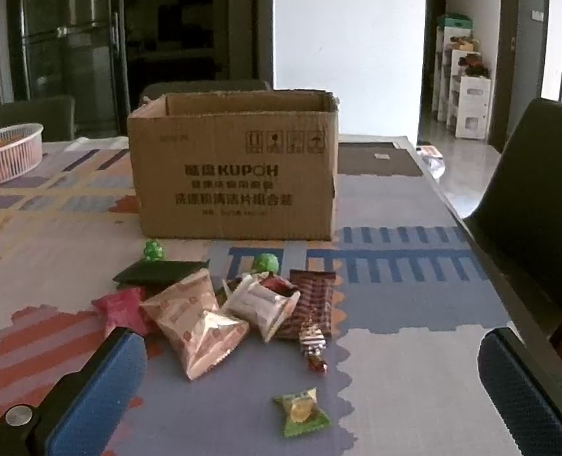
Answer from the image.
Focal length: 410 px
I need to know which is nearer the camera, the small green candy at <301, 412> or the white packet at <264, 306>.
The small green candy is in front.

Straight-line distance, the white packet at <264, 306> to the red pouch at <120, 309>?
It's about 125 mm.

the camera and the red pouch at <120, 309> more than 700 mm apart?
nope

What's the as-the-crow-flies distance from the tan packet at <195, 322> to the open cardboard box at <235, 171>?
It comes to 189 mm.

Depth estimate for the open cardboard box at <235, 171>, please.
433 mm or so.

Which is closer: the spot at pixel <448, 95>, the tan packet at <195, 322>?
The tan packet at <195, 322> is closer.

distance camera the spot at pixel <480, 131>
Depth: 3419 mm.

